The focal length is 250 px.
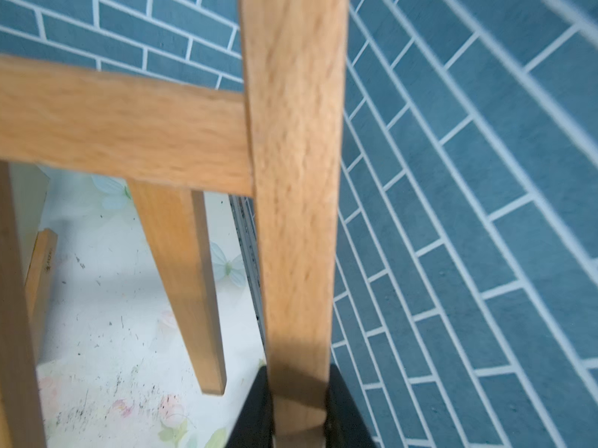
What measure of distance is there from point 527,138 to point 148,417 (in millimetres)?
575

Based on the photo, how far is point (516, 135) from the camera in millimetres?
261

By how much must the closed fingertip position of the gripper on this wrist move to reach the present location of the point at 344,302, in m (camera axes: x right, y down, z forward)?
(0.082, 0.076, 0.350)

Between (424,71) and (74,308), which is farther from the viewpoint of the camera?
(74,308)

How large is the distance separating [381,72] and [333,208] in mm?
421

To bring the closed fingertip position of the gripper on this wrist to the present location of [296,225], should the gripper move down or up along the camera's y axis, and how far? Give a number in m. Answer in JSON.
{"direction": "up", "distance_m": 0.053}

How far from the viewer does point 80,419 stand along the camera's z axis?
1.057 ft

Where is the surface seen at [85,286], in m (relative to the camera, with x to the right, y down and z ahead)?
(-0.349, 0.096, 0.396)

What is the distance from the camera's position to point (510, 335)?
0.839ft

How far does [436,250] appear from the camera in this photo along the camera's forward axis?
0.318 m

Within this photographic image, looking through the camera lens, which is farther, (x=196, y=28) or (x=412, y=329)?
(x=196, y=28)

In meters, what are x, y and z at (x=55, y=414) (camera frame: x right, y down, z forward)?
(-0.319, 0.233, 0.312)

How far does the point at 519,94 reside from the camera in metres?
0.261

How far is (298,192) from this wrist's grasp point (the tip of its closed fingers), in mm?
69

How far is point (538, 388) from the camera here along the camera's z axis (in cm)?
23.6

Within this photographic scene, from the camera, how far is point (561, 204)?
0.232m

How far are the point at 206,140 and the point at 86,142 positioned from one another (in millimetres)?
32

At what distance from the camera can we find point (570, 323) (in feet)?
0.734

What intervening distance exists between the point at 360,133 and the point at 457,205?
19.5 cm

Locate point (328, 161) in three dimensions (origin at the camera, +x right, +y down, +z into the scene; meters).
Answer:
(0.007, -0.013, 0.059)

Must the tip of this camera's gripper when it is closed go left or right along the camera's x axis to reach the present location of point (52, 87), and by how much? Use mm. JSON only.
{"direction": "left", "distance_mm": 58}

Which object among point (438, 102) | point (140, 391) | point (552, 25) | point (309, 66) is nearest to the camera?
point (309, 66)

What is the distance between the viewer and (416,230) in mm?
340

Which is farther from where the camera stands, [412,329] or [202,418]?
[202,418]

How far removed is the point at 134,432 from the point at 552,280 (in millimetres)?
532

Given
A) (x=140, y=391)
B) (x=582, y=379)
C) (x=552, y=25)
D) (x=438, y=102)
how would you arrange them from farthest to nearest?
(x=140, y=391)
(x=438, y=102)
(x=552, y=25)
(x=582, y=379)

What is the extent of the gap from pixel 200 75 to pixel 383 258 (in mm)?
441
